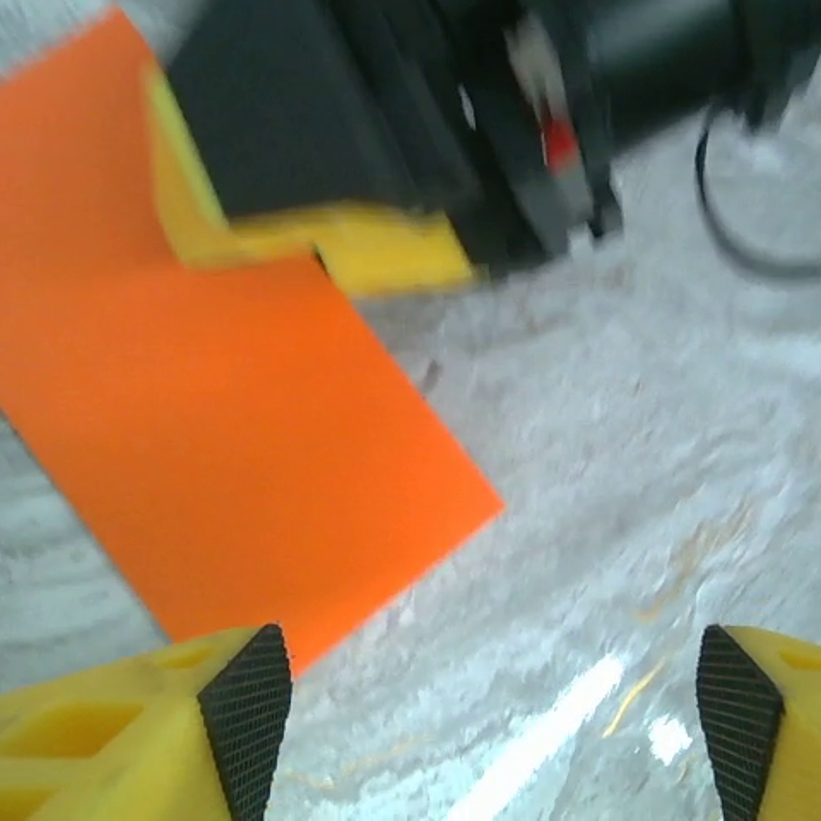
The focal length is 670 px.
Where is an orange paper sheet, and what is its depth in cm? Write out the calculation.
Location: (233, 435)
Edges: (38, 459), (294, 262)
Apparent size = sqrt((294 - 38)^2 + (459 - 262)^2) = 323 px
Actual size: about 8.9 cm
Depth = focal length * actual size / apparent size = 670 * 8.9 / 323 = 18.5 cm
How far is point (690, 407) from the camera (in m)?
0.282
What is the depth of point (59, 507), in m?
0.186
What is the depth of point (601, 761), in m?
0.222
